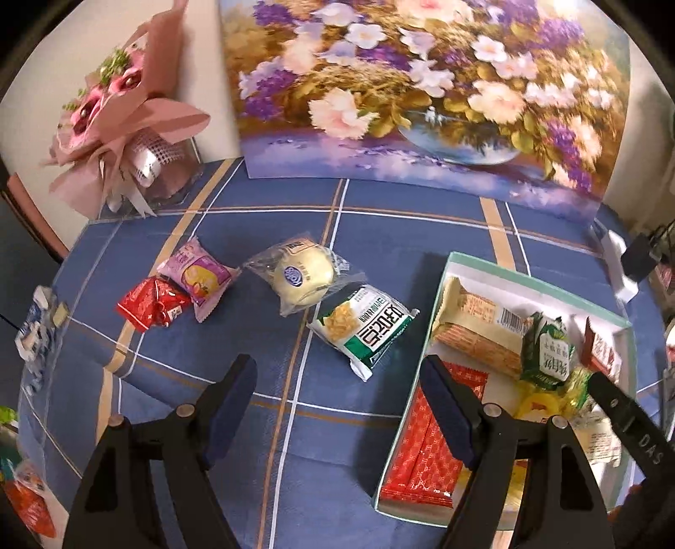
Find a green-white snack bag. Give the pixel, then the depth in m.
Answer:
(365, 327), 0.202 m

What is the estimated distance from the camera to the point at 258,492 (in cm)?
15.7

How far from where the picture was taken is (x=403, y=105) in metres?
0.249

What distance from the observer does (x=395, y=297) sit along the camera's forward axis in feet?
0.797

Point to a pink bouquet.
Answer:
(122,123)

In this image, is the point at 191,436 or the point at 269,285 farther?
the point at 269,285

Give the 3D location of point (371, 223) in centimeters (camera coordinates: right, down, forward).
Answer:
(4.2, -7.8, 29.6)

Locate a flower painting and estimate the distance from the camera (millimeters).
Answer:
[422,93], 232 millimeters

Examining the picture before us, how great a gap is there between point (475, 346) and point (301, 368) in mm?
146

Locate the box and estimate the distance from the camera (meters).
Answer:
[523, 277], 0.210 meters

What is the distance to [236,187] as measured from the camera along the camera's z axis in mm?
364

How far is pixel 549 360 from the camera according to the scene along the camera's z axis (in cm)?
15.7

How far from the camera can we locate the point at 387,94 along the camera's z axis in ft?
0.797

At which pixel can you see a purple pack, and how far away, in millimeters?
[196, 277], 232 millimeters

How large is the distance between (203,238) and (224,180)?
0.448ft

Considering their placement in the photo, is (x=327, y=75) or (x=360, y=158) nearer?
(x=327, y=75)

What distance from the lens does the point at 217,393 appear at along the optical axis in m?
0.077

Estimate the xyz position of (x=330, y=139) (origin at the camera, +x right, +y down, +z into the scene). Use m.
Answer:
(-0.008, -0.200, 0.305)

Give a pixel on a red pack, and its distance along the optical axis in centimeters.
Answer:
(152, 304), 21.0 centimeters

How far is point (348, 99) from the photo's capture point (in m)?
0.257

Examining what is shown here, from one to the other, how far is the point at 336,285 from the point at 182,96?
447mm

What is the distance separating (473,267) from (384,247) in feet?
0.321

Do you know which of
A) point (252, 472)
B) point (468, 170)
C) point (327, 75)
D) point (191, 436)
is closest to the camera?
point (191, 436)
